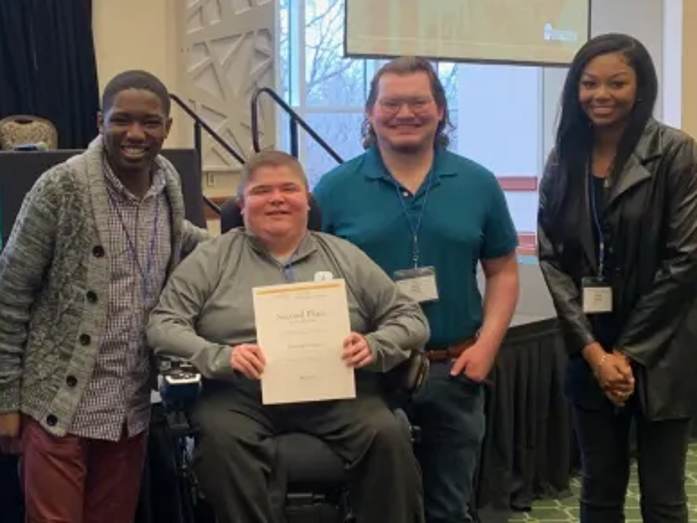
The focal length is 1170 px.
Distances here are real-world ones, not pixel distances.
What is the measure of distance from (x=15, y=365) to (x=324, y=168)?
28.3 ft

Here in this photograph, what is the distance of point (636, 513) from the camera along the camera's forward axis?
12.2 ft

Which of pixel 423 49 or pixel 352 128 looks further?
pixel 352 128

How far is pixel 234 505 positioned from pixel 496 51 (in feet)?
25.0

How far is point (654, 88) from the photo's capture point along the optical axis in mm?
2484

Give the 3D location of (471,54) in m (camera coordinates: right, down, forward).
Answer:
(0.93, -1.58, 9.15)

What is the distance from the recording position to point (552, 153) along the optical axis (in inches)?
102

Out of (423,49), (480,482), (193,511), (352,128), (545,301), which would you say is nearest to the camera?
(193,511)

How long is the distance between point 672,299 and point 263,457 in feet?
2.94

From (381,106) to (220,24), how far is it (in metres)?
5.33

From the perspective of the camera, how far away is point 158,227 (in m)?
2.23

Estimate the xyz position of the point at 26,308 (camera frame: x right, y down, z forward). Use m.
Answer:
(-0.60, 0.09, 2.14)

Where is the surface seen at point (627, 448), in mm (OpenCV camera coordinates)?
(588, 399, 2599)

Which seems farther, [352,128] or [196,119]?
[352,128]

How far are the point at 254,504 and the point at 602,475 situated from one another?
819 mm

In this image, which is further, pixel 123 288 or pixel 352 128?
pixel 352 128

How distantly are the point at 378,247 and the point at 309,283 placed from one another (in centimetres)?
27

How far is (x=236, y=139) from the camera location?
7.69m

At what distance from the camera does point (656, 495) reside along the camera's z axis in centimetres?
253

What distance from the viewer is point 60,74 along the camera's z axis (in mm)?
7075

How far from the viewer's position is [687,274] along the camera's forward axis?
2473 millimetres

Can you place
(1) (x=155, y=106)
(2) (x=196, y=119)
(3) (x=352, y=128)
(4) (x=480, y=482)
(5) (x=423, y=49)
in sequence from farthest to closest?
1. (3) (x=352, y=128)
2. (5) (x=423, y=49)
3. (2) (x=196, y=119)
4. (4) (x=480, y=482)
5. (1) (x=155, y=106)

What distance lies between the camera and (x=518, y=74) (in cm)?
1126
